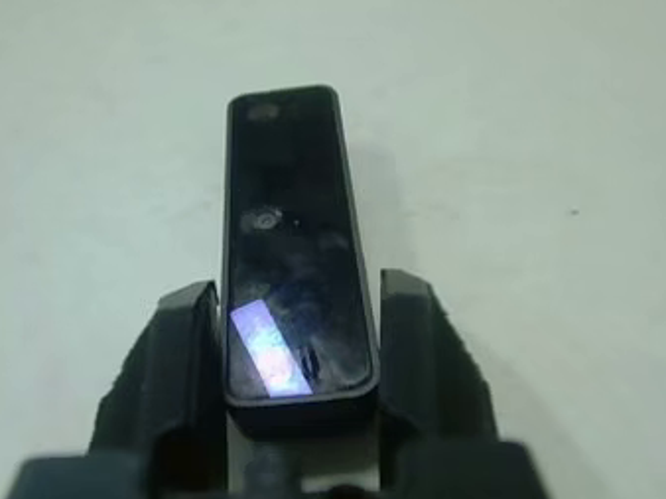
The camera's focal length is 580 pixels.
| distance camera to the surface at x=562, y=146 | 0.158 m |
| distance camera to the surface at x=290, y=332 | 0.099 m |
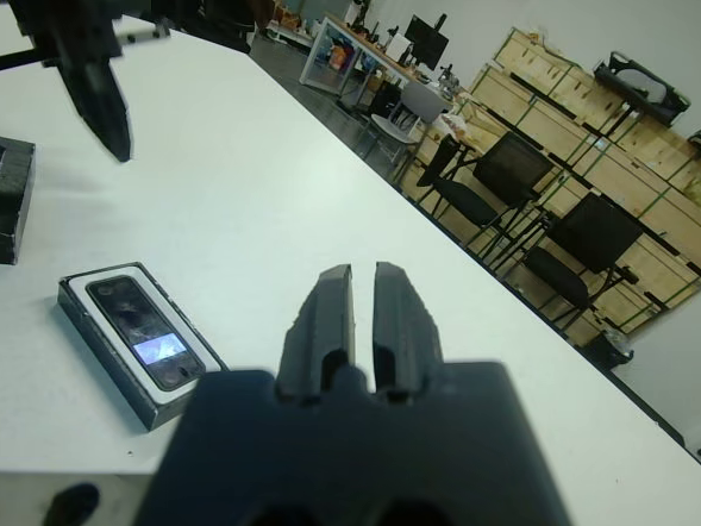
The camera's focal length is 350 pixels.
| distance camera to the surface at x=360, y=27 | 3.719 m |
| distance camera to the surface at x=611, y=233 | 2.123 m |
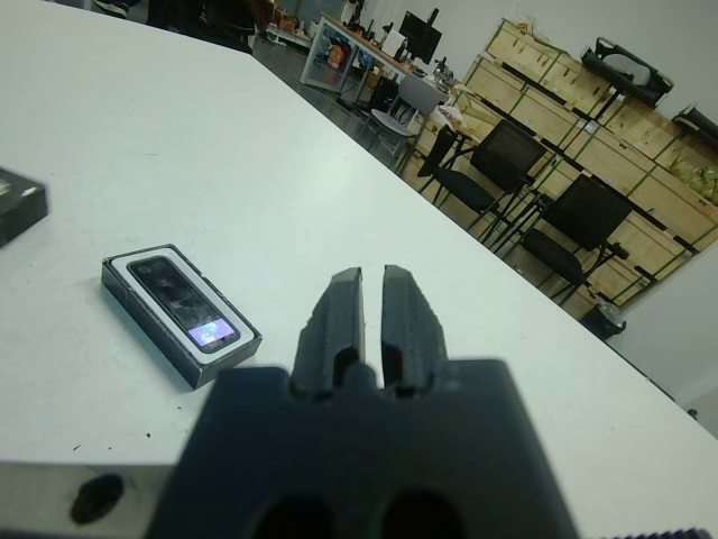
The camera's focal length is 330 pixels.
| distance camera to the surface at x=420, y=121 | 2.637 m |
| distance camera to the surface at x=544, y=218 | 2.319 m |
